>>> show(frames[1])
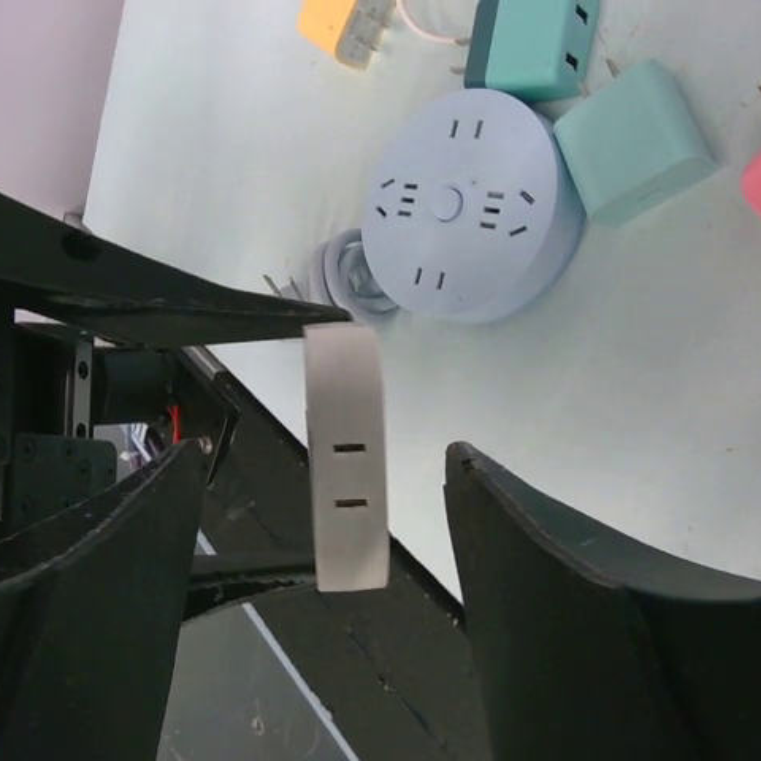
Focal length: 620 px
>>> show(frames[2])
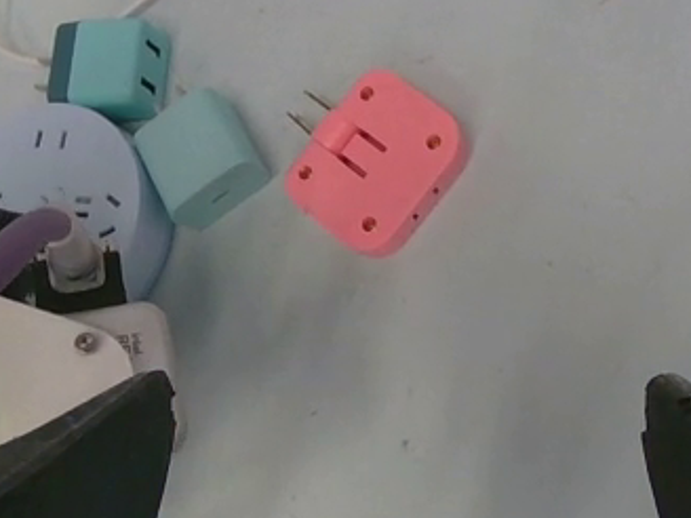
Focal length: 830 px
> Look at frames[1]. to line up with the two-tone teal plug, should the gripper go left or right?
right
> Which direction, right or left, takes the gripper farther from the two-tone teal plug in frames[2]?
right
